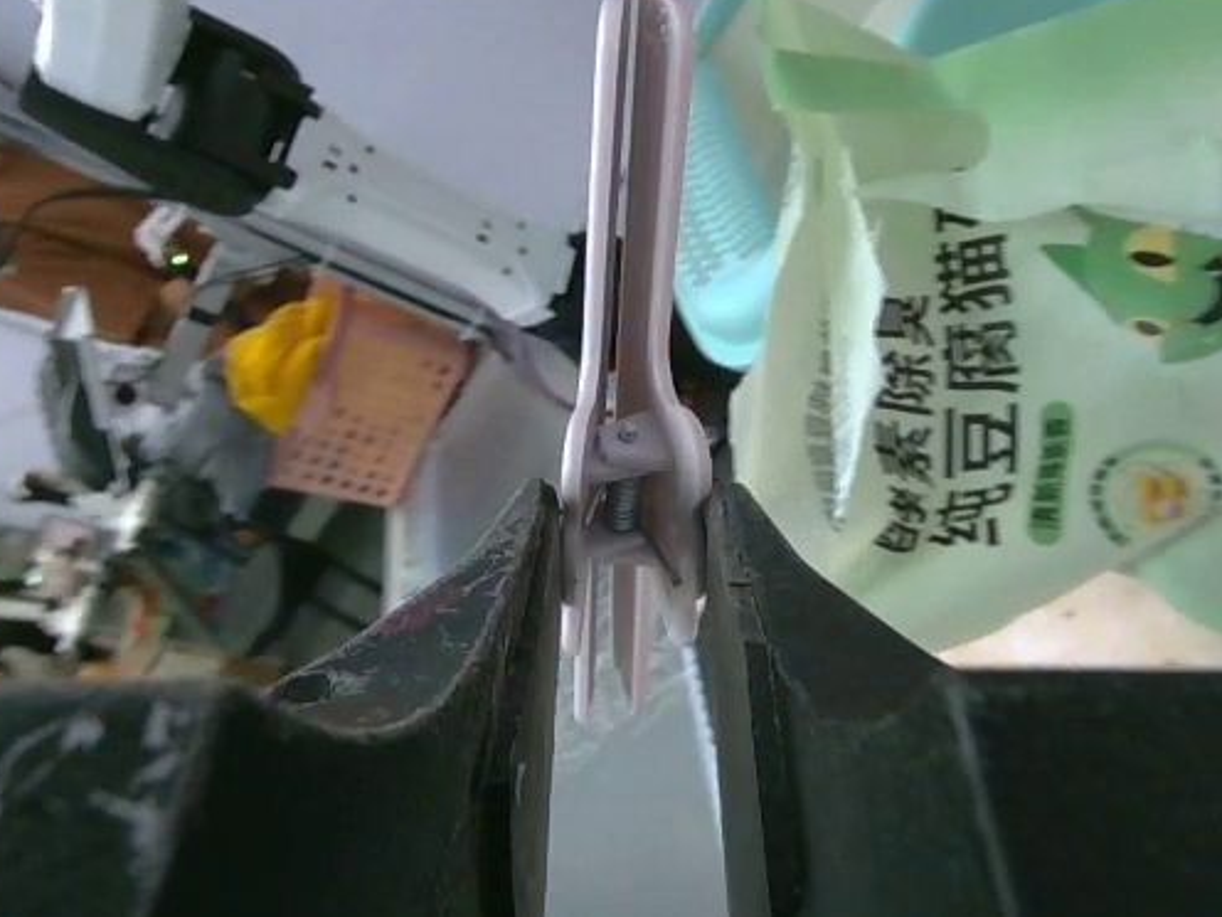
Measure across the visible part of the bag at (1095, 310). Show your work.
Real span ≈ 17.6 cm
Edges: (1084, 579), (1108, 5)
Apparent span = sqrt((1108 - 1084)^2 + (579 - 5)^2) = 575 px
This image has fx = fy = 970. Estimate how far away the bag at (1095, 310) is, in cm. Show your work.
Distance = focal length * real span / apparent span = 970 * 17.6 / 575 = 29.7 cm
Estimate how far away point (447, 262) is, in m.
0.616
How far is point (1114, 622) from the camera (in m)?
0.422
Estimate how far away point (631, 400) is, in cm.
14.5
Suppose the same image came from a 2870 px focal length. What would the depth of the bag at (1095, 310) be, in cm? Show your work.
Distance = focal length * real span / apparent span = 2870 * 17.6 / 575 = 87.8 cm
